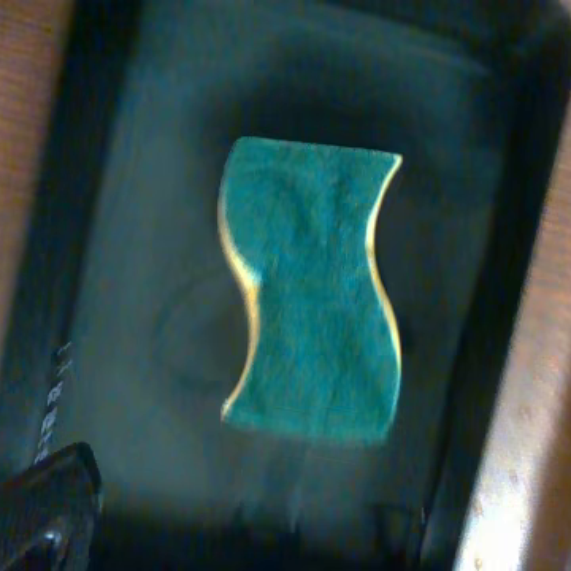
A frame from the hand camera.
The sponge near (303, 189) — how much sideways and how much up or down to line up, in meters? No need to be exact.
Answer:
left: 0.02 metres, then up: 0.02 metres
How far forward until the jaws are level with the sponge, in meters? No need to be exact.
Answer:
0.12 metres
